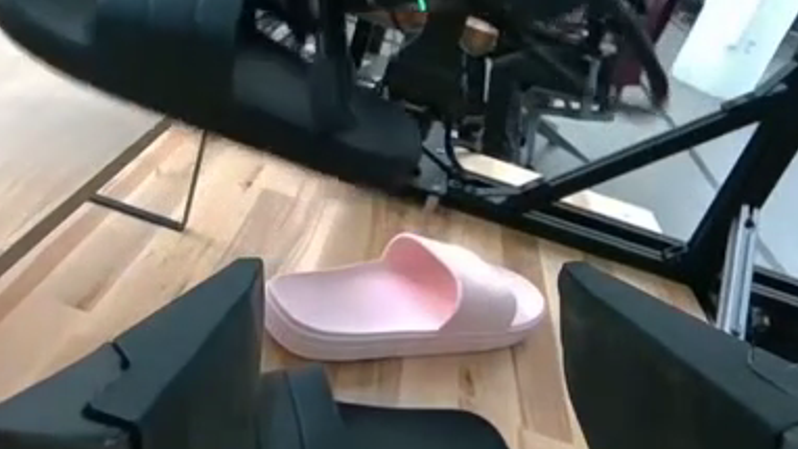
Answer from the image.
[request] Tell me how the hand must move, in its own frame, to be at the pink slide near (x=427, y=299).
[reply] Right 4.2 centimeters, down 22.2 centimeters and forward 38.0 centimeters.
